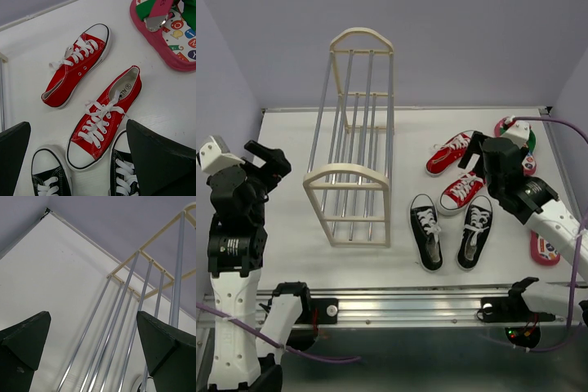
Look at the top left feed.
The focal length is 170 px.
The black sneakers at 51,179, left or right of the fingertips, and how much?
The side-to-side move that centers the gripper on the black sneakers at 51,179 is 5.9 centimeters left.
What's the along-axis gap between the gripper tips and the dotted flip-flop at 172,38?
For the fingertips to be even with the dotted flip-flop at 172,38, the arm must advance 26.3 centimeters.
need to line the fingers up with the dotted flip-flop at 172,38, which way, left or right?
Horizontally, the dotted flip-flop at 172,38 is offset from the gripper to the right.
